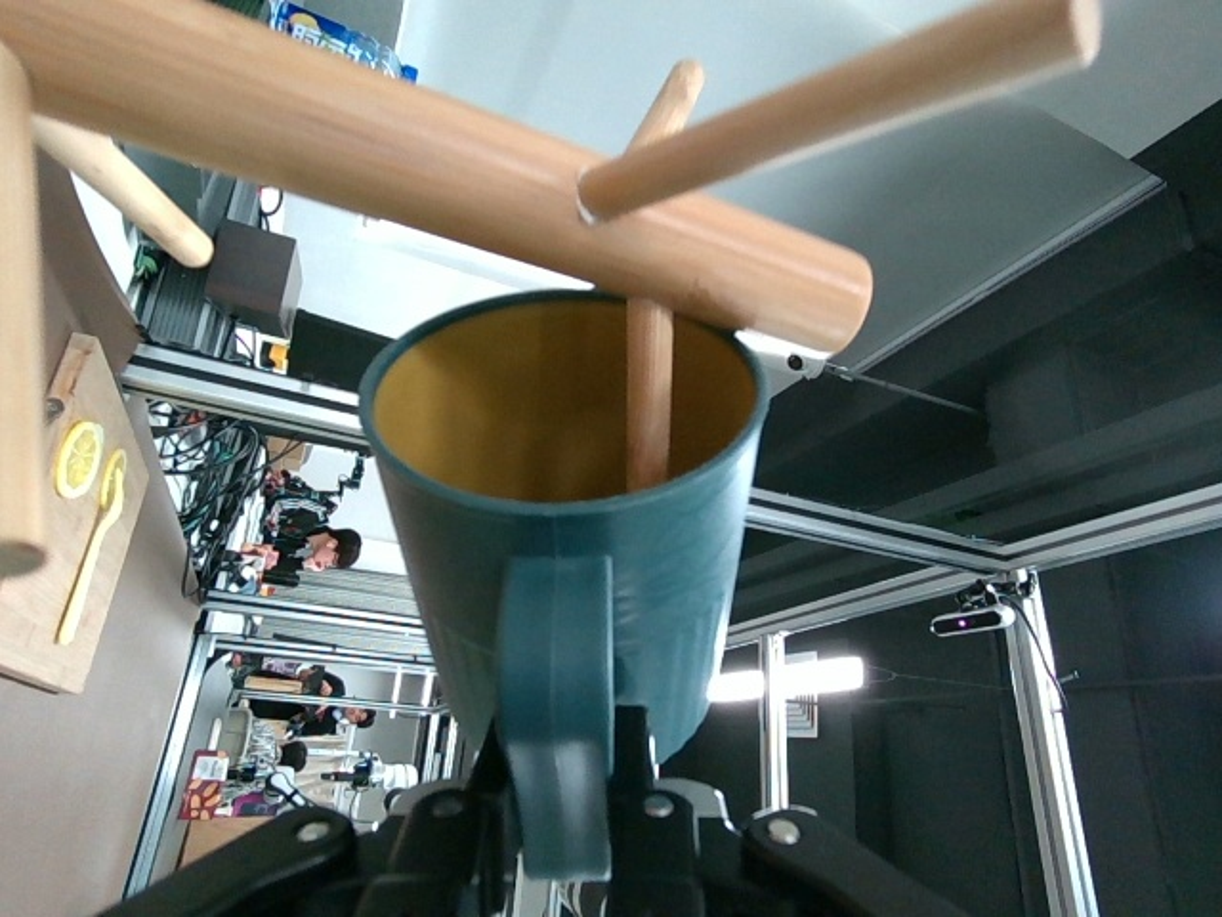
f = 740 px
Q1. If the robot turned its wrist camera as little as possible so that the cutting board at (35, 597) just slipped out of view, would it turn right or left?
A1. right

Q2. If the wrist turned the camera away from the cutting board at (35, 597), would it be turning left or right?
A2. right

